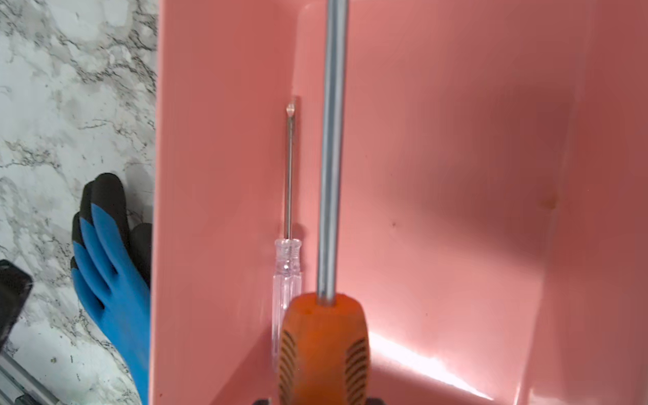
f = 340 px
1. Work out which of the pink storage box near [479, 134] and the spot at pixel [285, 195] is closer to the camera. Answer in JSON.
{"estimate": "pink storage box near [479, 134]"}
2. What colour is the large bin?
Pink.
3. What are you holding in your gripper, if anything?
A screwdriver with an orange handle.
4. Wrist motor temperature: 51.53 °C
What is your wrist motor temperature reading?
51.53 °C.
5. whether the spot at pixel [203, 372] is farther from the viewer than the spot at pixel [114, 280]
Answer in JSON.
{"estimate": false}
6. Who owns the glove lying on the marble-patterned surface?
I can't tell from the photo who owns it.
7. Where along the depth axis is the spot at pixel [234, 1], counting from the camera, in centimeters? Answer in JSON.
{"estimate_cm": 14.6}
